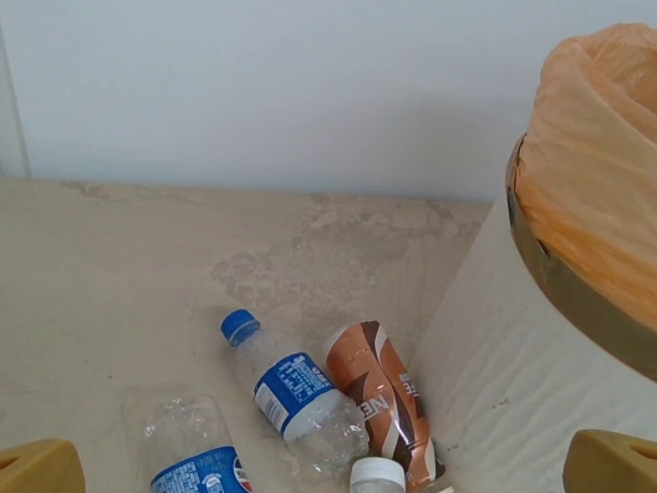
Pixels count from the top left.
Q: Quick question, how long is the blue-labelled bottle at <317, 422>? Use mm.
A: Lengthwise, the blue-labelled bottle at <317, 422> comes in at around 158 millimeters.
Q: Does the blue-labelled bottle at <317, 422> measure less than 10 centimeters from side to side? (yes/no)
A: yes
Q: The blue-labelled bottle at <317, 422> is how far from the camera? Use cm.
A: The distance from the camera to the blue-labelled bottle at <317, 422> is 35.2 centimeters.
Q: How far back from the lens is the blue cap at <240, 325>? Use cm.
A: The blue cap at <240, 325> lies at roughly 41.4 centimeters from the camera.
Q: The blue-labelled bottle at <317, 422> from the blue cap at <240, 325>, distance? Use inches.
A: The distance of the blue-labelled bottle at <317, 422> from the blue cap at <240, 325> is about 4.4 inches.
